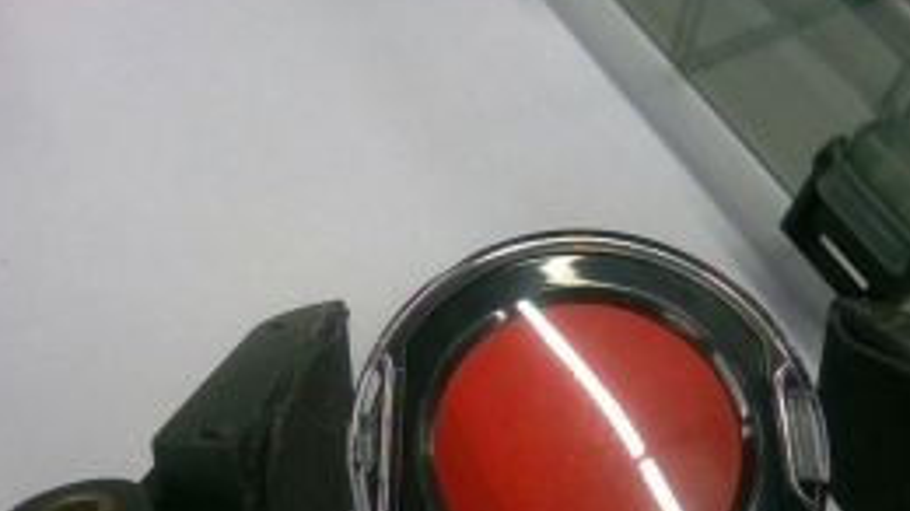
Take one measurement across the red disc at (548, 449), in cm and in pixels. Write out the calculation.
Real size ≈ 3.5 cm
Edge pixels: (435, 445), (740, 457)
Size in the image = √((740 − 435)² + (457 − 445)²) = 305 px
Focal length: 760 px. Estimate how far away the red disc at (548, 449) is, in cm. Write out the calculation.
Distance = focal length × real size ÷ size in the image = 760 × 3.5 ÷ 305 = 8.7 cm
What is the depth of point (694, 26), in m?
0.153
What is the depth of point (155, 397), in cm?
12.9
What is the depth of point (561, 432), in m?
0.089
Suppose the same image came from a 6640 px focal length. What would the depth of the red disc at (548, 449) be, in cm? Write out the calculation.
Distance = focal length × real size ÷ size in the image = 6640 × 3.5 ÷ 305 = 76.2 cm
